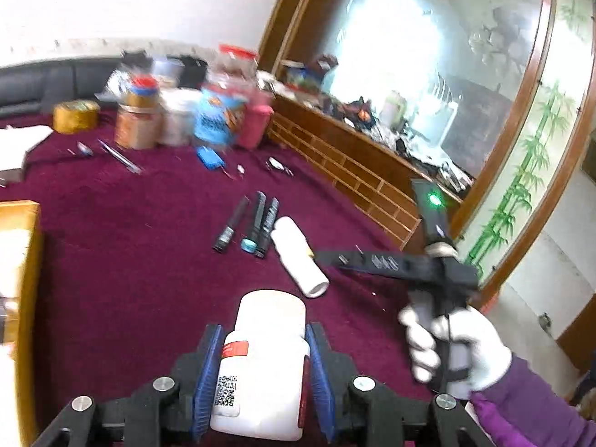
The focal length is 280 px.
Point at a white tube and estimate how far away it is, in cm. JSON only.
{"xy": [300, 262], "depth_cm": 31.8}
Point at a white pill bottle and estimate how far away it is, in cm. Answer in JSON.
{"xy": [263, 365], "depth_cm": 9.4}
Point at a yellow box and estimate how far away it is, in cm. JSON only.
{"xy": [26, 251], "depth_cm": 17.5}
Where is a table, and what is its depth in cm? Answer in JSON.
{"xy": [131, 251], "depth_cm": 27.4}
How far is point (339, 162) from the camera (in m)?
1.126
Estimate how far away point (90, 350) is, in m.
0.178
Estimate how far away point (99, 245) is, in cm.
26.3
